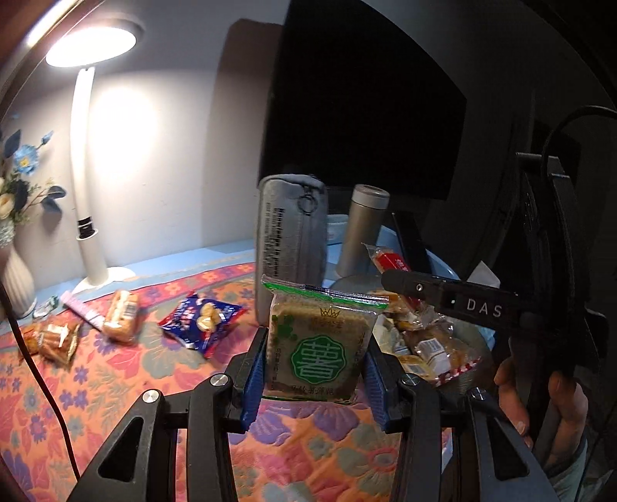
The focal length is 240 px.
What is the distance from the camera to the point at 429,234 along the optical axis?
1.310m

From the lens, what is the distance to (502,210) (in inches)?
48.28

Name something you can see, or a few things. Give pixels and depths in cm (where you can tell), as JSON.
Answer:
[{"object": "blue snack bag", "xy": [201, 317], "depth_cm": 28.2}, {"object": "floral cloth", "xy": [115, 386]}, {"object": "grey pouch", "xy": [290, 236], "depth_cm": 28.2}, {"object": "dark monitor", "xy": [359, 116], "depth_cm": 46.5}, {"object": "bowl", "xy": [458, 380], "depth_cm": 25.4}, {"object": "bread packet", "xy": [121, 316], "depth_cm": 25.4}]

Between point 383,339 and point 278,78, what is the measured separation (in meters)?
0.463

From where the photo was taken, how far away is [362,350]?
0.095 m

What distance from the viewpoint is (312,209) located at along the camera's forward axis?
0.284 metres

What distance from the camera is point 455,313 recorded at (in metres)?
0.106

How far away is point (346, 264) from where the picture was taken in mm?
482

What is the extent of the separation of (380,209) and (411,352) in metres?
0.255

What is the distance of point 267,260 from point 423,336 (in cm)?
24.5

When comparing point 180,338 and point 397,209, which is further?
point 397,209

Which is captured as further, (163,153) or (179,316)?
(163,153)

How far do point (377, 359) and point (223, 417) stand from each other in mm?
61

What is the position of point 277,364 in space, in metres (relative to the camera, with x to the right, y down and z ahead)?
(-0.014, 0.038, 0.094)

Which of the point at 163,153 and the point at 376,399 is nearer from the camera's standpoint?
the point at 376,399

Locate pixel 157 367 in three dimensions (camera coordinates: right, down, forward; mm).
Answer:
(-196, 121, 243)

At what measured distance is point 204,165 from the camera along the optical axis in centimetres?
43.0

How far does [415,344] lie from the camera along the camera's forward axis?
12.29 inches
